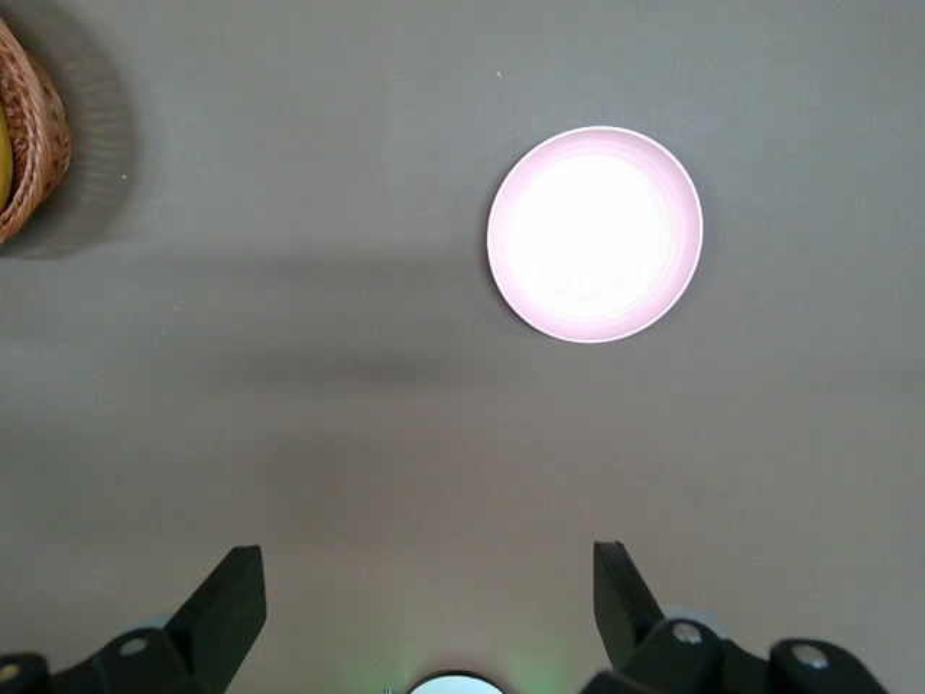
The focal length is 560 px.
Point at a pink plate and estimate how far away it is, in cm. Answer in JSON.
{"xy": [596, 223], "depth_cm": 52.3}
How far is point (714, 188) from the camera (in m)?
0.518
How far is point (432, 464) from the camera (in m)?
0.607
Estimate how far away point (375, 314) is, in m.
0.566
